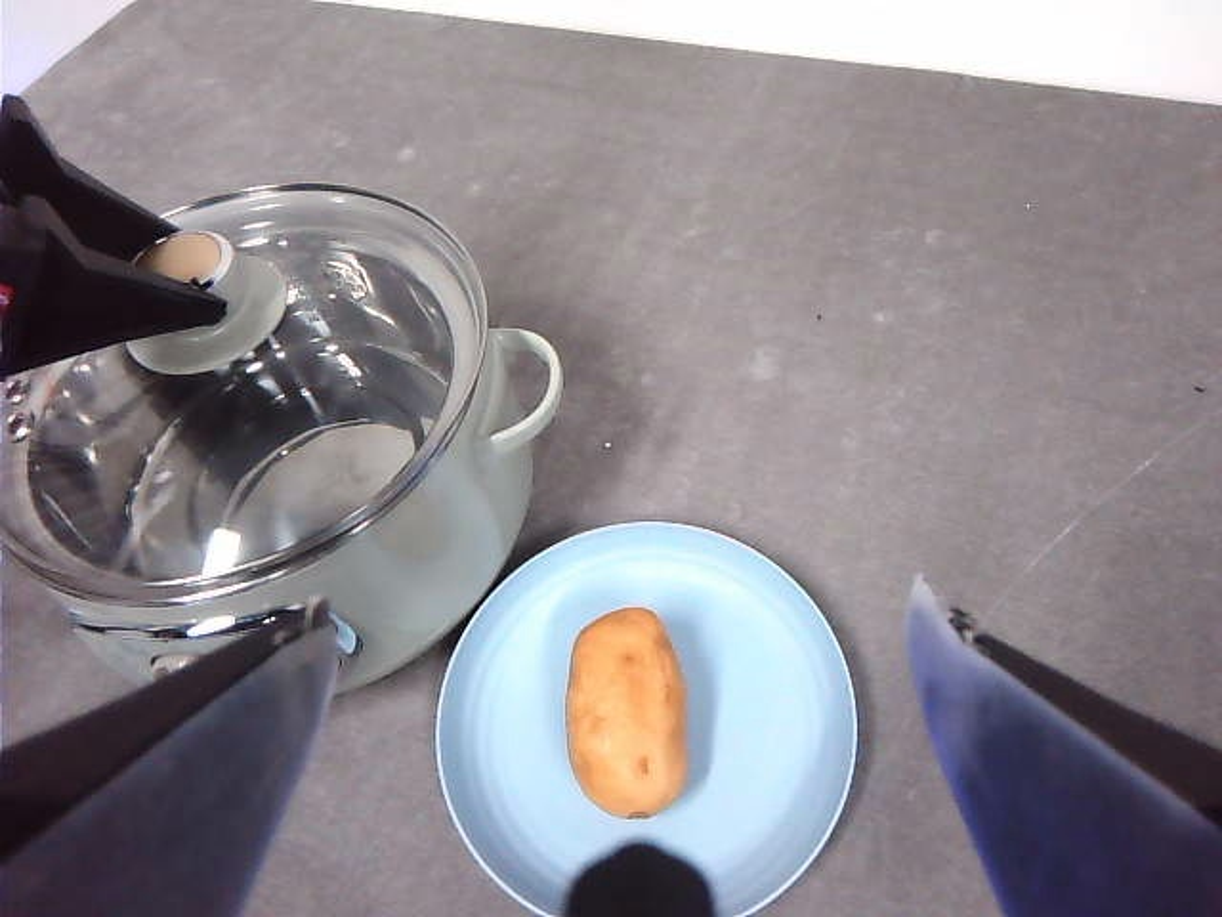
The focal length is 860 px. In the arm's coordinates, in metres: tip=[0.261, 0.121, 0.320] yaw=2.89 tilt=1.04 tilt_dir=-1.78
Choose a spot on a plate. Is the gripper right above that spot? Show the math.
Plate: pixel (764, 707)
Going straight down, the gripper lands: below the image
Gap right in the image ≈ 0.051 m
Gap up in the image ≈ 0.103 m
Image right, in the arm's axes = (cos(yaw), sin(yaw)) = (cos(2.89), sin(2.89)) = (-0.969, 0.249)
Image up, in the arm's axes = (-sin(yaw), cos(yaw)) = (-0.249, -0.969)
Move = gap right * image right + gap up * image up = 0.051 * (-0.969, 0.249) + 0.103 * (-0.249, -0.969) = (-0.075, -0.087) m
Goal = tip + move = (0.261, 0.121) + (-0.075, -0.087) = (0.186, 0.034) m
Distance to move = sqrt((-0.075)^2 + (-0.087)^2) = 0.115 m
Lined up (within 0.02 m)? 0.115 >= 0.02, so no
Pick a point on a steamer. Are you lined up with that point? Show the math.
Steamer: pixel (457, 516)
Going straight down, the gripper lands: below the image
Gap right in the image ≈ -0.093 m
Gap up in the image ≈ 0.164 m
Image right, in the arm's axes = (cos(yaw), sin(yaw)) = (cos(2.89), sin(2.89)) = (-0.969, 0.249)
Image up, in the arm's axes = (-sin(yaw), cos(yaw)) = (-0.249, -0.969)
Move = gap right * image right + gap up * image up = -0.093 * (-0.969, 0.249) + 0.164 * (-0.249, -0.969) = (0.049, -0.182) m
Goal = tip + move = (0.261, 0.121) + (0.049, -0.182) = (0.310, -0.061) m
Distance to move = sqrt(0.049^2 + (-0.182)^2) = 0.188 m
Lined up (within 0.02 m)? 0.188 >= 0.02, so no
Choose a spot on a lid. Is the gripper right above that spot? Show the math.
Lid: pixel (323, 381)
Going straight down, the gripper lands: below the image
Gap right in the image ≈ -0.198 m
Gap up in the image ≈ 0.291 m
Image right, in the arm's axes = (cos(yaw), sin(yaw)) = (cos(2.89), sin(2.89)) = (-0.969, 0.249)
Image up, in the arm's axes = (-sin(yaw), cos(yaw)) = (-0.249, -0.969)
Move = gap right * image right + gap up * image up = -0.198 * (-0.969, 0.249) + 0.291 * (-0.249, -0.969) = (0.119, -0.331) m
Goal = tip + move = (0.261, 0.121) + (0.119, -0.331) = (0.380, -0.210) m
Distance to move = sqrt(0.119^2 + (-0.331)^2) = 0.352 m
Lined up (within 0.02 m)? 0.352 >= 0.02, so no
